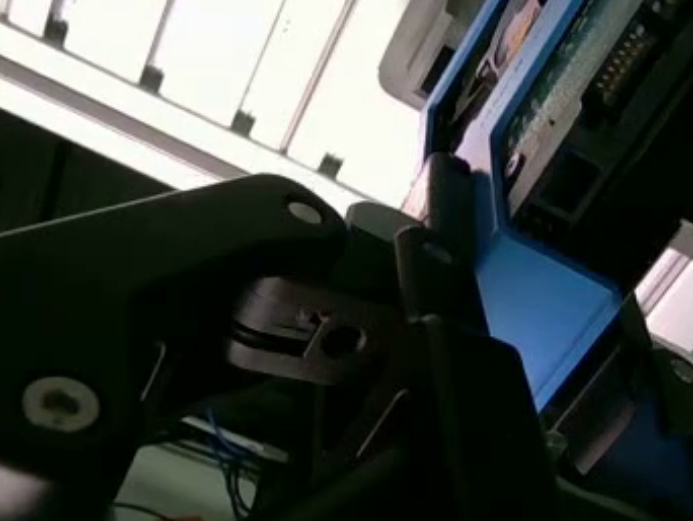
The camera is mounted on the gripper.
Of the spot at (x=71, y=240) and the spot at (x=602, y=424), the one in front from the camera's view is the spot at (x=71, y=240).
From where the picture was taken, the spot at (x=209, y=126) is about 35.1 centimetres away.
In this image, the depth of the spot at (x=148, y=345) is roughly 9.3 centimetres.
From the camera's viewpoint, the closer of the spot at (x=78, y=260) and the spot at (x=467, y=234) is the spot at (x=78, y=260).
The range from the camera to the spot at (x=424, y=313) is 10.1 centimetres.
